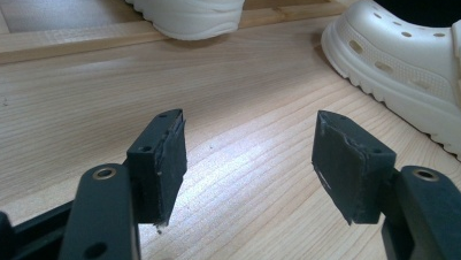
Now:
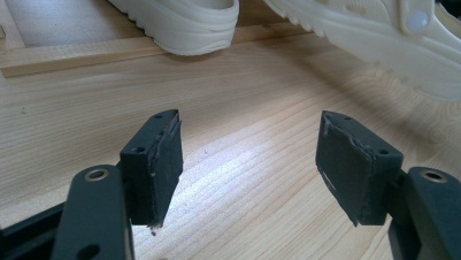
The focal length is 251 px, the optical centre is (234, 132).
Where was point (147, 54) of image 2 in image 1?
[146, 40]
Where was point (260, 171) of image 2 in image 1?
[272, 168]
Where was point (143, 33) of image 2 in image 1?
[141, 17]
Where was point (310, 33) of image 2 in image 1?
[324, 17]
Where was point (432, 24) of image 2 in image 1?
moved
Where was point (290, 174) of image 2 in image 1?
[306, 171]
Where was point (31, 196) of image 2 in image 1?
[10, 199]
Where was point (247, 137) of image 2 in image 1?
[257, 130]
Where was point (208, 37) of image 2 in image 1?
[212, 18]
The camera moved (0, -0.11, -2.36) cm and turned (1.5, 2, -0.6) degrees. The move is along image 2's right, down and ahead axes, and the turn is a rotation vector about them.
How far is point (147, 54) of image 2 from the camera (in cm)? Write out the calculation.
In image 1: (146, 40)
Lens distortion: small
Corrected for the turn = (146, 40) rotated by (-1.5, -2, 0.6) degrees = (138, 45)
Disparity in x = 138 − 147 = -9 px, too small to triangulate
Estimated depth ≈ 25.2 cm
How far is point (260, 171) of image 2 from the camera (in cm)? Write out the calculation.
In image 1: (272, 168)
Lens distortion: small
Corrected for the turn = (272, 168) rotated by (-1.5, -2, 0.6) degrees = (263, 175)
Disparity in y = 175 − 171 = 4 px, too small to triangulate
Estimated depth ≈ 21.0 cm
